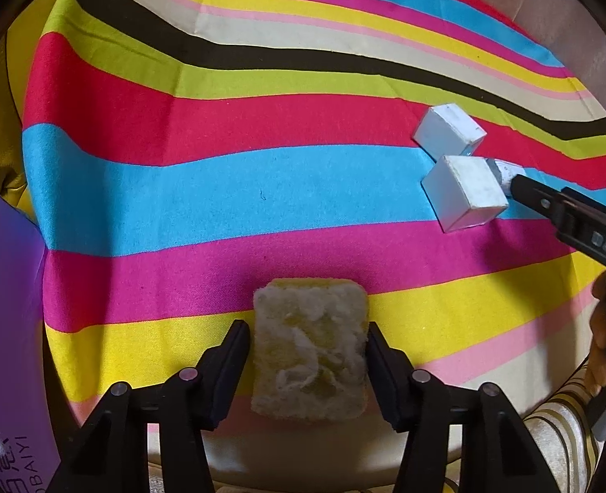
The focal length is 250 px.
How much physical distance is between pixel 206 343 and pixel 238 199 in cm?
8.7

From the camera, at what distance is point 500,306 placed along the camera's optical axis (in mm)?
135

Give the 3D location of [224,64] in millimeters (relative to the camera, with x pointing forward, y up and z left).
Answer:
(186, 175, 75)

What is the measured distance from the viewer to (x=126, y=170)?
136 mm

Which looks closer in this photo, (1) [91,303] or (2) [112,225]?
(1) [91,303]

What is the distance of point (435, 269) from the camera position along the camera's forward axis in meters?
0.14

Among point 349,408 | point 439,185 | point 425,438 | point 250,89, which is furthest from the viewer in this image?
point 250,89

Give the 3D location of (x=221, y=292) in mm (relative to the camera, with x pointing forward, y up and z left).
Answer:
(130, -24, 44)

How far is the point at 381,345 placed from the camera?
9.3 centimetres

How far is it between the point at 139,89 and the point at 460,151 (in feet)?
0.79

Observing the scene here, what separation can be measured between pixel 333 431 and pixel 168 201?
16.9 centimetres

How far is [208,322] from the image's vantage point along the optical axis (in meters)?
0.12

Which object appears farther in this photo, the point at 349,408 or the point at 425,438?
the point at 349,408

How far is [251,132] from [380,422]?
0.675 ft

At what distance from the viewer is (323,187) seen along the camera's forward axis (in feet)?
0.51

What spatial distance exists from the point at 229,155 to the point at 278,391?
5.74 inches

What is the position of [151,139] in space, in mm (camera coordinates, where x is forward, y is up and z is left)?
(149, 80, 111)

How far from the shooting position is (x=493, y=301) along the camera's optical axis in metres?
0.14

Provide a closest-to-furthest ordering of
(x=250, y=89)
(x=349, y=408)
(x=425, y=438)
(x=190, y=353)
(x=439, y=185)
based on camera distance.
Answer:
(x=425, y=438), (x=349, y=408), (x=190, y=353), (x=439, y=185), (x=250, y=89)

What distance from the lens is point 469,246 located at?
5.86 inches

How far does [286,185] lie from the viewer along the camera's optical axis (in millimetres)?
155

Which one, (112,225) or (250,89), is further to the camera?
(250,89)

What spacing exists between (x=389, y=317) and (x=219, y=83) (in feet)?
0.74
